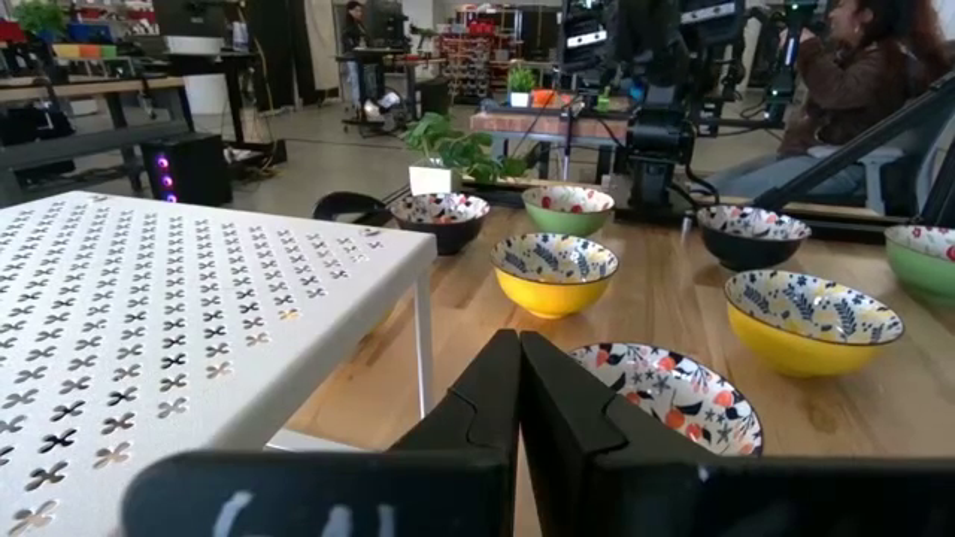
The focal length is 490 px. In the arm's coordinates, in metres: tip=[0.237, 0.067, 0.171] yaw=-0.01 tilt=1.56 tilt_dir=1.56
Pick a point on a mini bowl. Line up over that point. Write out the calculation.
Mini bowl: at (658, 378)
Going straight down, the gripper lands at: (522, 420)
Error right in the image ≈ 0.106 m
Error up in the image ≈ 0.174 m
Image right, in the arm's axes = (cos(yaw), sin(yaw)) = (cos(-0.01), sin(-0.01)) = (1.000, -0.010)
Image up, in the arm's axes = (-sin(yaw), cos(yaw)) = (0.010, 1.000)
Move = error right · image right + error up · image up = 0.106 · (1.000, -0.010) + 0.174 · (0.010, 1.000) = (0.108, 0.173) m
Goal = tip + move = (0.237, 0.067) + (0.108, 0.173) = (0.345, 0.240) m
Distance to move = √(0.108² + 0.173²) = 0.204 m
Lined up already (within 0.02 m)? 0.204 ≥ 0.02, so no
